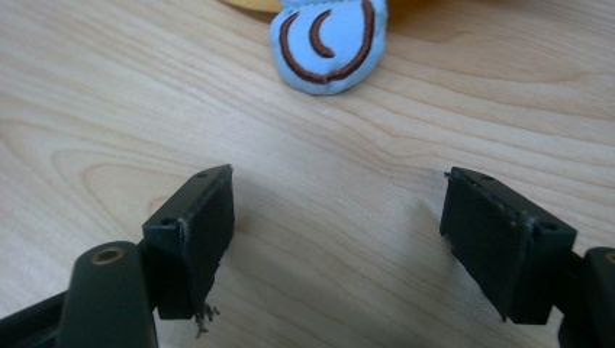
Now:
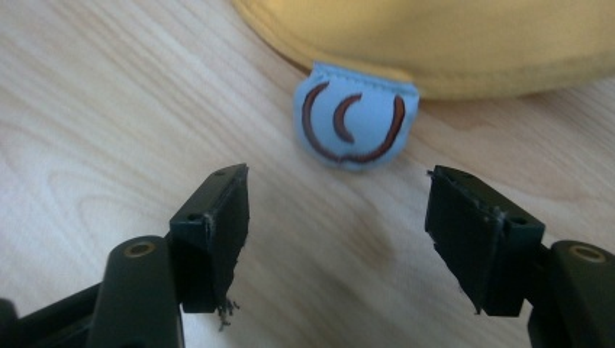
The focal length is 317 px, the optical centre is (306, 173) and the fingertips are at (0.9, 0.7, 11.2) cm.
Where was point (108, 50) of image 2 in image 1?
[94, 45]
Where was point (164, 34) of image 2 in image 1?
[144, 22]
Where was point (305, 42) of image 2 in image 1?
out of view
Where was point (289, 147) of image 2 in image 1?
[277, 88]
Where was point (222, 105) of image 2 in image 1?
[207, 67]
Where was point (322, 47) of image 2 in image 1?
out of view
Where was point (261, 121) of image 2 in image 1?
[246, 72]
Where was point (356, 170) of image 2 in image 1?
[344, 87]
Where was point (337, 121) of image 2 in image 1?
[314, 39]
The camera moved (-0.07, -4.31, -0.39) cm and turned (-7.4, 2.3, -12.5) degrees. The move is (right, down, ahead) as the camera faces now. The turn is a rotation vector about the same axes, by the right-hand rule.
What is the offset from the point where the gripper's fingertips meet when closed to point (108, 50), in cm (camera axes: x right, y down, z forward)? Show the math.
Match in image 1: (94, 45)
Lens distortion: small
With the camera's turn undone = (94, 45) rotated by (7.4, -2.3, 12.5) degrees = (99, -60)
Parallax in y = -60 - 50 = -110 px
Pixels from centre = -60 - 173 = -233 px
Depth = (focal length × move down - pixels from centre × move ahead) / parallax = (317 × (-4.31) - (-233) × (-0.39)) / (-110) = (-1366.27 - 90.87) / (-110) = -1457.14 / (-110) = 13.2 cm
Right of the camera ≈ -8.4 cm
Down from the camera ≈ -5.3 cm
From the fingertips = (right, down, depth) - fingertips = (-8.4, -5.3, 13.2) - (0.9, 0.7, 11.2) = (-9.3, -6.0, 2.0) cm
Would the fingertips close on that exact spot? no
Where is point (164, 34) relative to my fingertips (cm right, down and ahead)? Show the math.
Match in image 1: (144, 22)
Lens distortion: small
With the camera's turn undone = (144, 22) rotated by (7.4, -2.3, 12.5) degrees = (159, -73)
Parallax in y = -73 - 34 = -107 px
Pixels from centre = -73 - 173 = -246 px
Depth = (focal length × move down - pixels from centre × move ahead) / parallax = (317 × (-4.31) - (-246) × (-0.39)) / (-107) = (-1366.27 - 95.94) / (-107) = -1462.21 / (-107) = 13.7 cm
Right of the camera = (x - centre x) × depth / focal length = (164 - 306) × 13.7 / 317 = -6.1 cm
Down from the camera = (y - centre y) × depth / focal length = (34 - 173) × 13.7 / 317 = -6.0 cm
From the fingertips = (right, down, depth) - fingertips = (-6.1, -6.0, 13.7) - (0.9, 0.7, 11.2) = (-7.0, -6.7, 2.5) cm
Would the fingertips close on that exact spot? no
